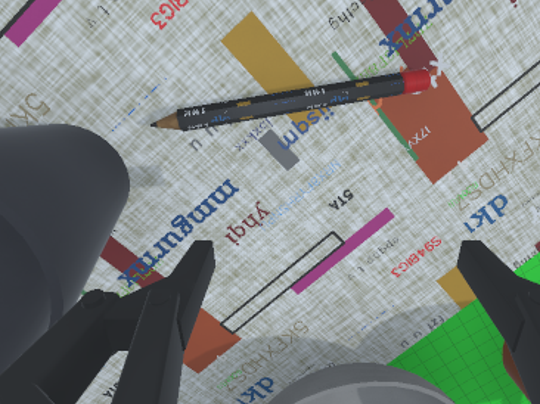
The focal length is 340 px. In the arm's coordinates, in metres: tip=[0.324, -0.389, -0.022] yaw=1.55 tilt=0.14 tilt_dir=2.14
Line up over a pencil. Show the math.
Pencil: pixel (295, 101)
Spot straight below the gripper: (304, 173)
Error right in the picture ≈ -0.005 m
Error up in the picture ≈ 0.038 m
Picture right, in the arm's axes = (cos(yaw), sin(yaw)) = (cos(1.55), sin(1.55)) = (0.021, 1.000)
Picture up, in the arm's axes = (-sin(yaw), cos(yaw)) = (-1.000, 0.021)
Move = error right × picture right + error up × picture up = -0.005 × (0.021, 1.000) + 0.038 × (-1.000, 0.021) = (-0.038, -0.004) m
New position = tip + move = (0.324, -0.389) + (-0.038, -0.004) = (0.286, -0.393) m
Length of the move = √((-0.038)² + (-0.004)²) = 0.038 m
Lined up before the move (within 0.02 m)? 0.038 ≥ 0.02, so no
